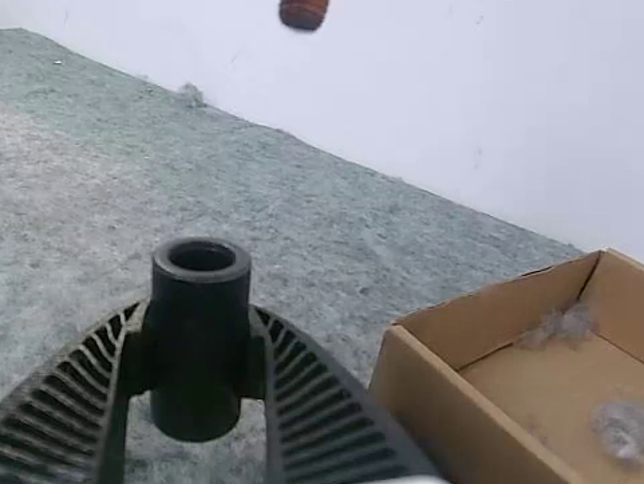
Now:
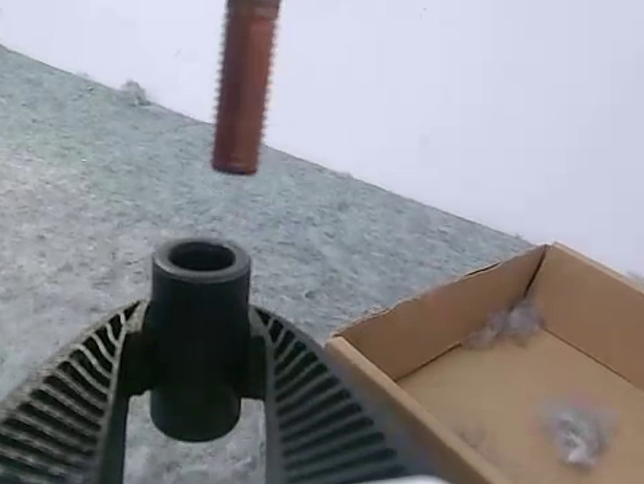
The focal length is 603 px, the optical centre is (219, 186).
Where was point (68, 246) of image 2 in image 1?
[137, 236]
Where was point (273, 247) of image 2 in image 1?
[328, 245]
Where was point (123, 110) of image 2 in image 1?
[181, 112]
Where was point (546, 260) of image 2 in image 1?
[600, 265]
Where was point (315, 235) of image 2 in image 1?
[368, 235]
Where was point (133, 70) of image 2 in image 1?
[189, 73]
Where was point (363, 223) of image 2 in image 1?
[415, 226]
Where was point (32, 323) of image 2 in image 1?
[109, 304]
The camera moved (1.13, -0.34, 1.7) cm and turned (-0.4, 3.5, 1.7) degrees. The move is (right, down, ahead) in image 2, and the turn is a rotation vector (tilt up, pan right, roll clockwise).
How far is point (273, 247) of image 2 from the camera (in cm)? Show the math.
Same point in image 1: (328, 245)
Lens distortion: small
Corrected for the turn = (328, 245) rotated by (0.4, -3.5, -1.7) degrees = (292, 238)
Parallax in x = 292 - 273 = 19 px
Pixels from centre = 292 - 219 = 73 px
Depth = (focal length * move right - pixels from centre * move ahead) / parallax = (603 * 1.13 - 73 * 1.7) / 19 = (681.39 - 124.1) / 19 = 557.29 / 19 = 29.3 cm
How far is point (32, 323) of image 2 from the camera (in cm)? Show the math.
Same point in image 1: (109, 304)
Lens distortion: small
Corrected for the turn = (109, 304) rotated by (0.4, -3.5, -1.7) degrees = (74, 305)
Parallax in x = 74 - 32 = 42 px
Pixels from centre = 74 - 219 = -145 px
Depth = (focal length * move right - pixels from centre * move ahead) / parallax = (603 * 1.13 - (-145) * 1.7) / 42 = (681.39 - (-246.5)) / 42 = 927.89 / 42 = 22.1 cm
